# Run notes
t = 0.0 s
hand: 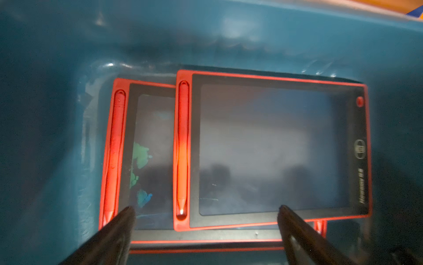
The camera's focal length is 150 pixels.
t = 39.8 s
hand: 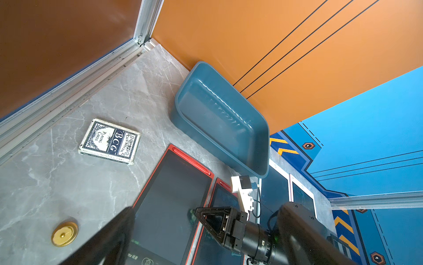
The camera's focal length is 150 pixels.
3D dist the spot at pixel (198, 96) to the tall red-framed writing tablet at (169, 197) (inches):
12.0
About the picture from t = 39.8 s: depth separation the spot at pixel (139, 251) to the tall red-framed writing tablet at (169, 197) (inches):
2.5
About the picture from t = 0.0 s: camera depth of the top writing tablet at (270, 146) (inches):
6.8
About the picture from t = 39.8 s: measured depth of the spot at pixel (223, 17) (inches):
16.4
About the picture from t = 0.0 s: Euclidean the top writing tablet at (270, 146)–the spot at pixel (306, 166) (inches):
2.1
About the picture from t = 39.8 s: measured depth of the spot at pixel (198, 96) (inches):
19.6
